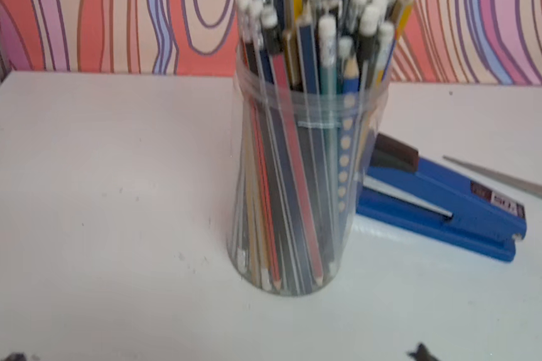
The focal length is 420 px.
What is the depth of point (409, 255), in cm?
31.8
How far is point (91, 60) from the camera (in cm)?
53.7
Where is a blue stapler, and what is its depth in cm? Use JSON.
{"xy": [415, 196], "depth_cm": 32.9}
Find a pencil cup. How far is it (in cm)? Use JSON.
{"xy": [306, 144], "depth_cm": 21.6}
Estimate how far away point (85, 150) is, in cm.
40.3
